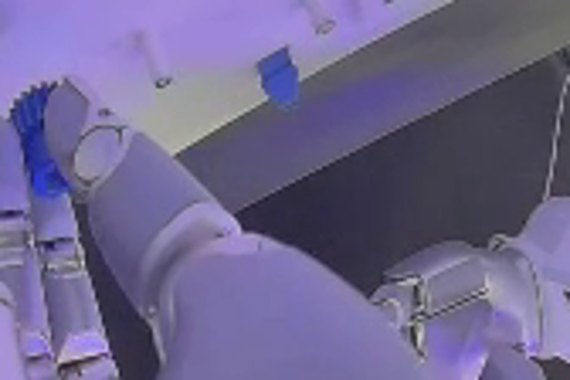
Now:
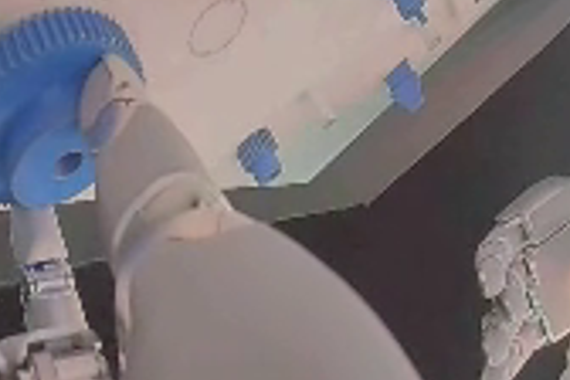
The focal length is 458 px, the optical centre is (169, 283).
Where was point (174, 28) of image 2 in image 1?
out of view
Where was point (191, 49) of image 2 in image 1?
out of view
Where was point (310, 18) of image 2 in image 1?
out of view
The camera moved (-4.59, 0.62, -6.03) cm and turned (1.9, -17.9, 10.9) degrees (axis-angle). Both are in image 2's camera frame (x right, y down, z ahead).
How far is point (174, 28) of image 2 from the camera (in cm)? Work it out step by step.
Match in image 1: out of view, so can't triangulate
Depth ≈ 14.1 cm
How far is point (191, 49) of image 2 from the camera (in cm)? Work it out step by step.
Match in image 1: out of view, so can't triangulate
Depth ≈ 15.4 cm
